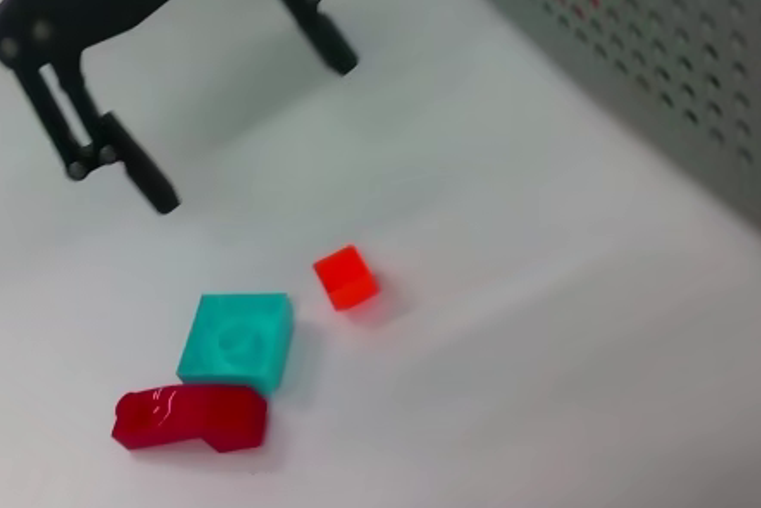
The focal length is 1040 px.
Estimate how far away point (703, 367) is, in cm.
27.9
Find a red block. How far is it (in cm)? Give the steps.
Pixel: (222, 414)
Endpoints: (188, 440), (191, 385)
Size in pixels = √((191 - 188)² + (440 - 385)²) = 55 px
Actual size ≈ 1.6 cm
Distance = focal length · actual size / size in pixels = 1040 · 1.6 / 55 = 30.3 cm
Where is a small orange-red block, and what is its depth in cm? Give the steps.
Pixel: (348, 281)
Endpoints: (333, 253), (359, 301)
Size in pixels = √((359 - 333)² + (301 - 253)²) = 55 px
Actual size ≈ 1.7 cm
Distance = focal length · actual size / size in pixels = 1040 · 1.7 / 55 = 32.1 cm
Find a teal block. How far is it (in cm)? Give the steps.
Pixel: (238, 345)
Endpoints: (190, 331), (287, 346)
Size in pixels = √((287 - 190)² + (346 - 331)²) = 98 px
Actual size ≈ 3.3 cm
Distance = focal length · actual size / size in pixels = 1040 · 3.3 / 98 = 35.0 cm
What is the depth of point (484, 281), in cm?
32.4
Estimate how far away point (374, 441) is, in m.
0.300
